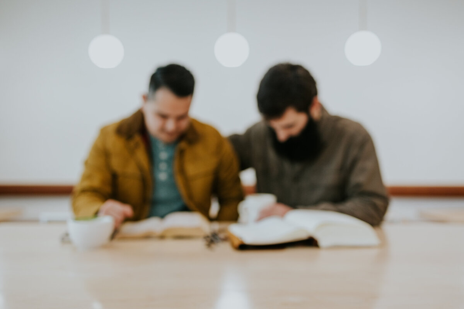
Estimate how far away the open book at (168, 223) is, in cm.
122.6
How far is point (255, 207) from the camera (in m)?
1.387
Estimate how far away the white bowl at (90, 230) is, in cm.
104.6
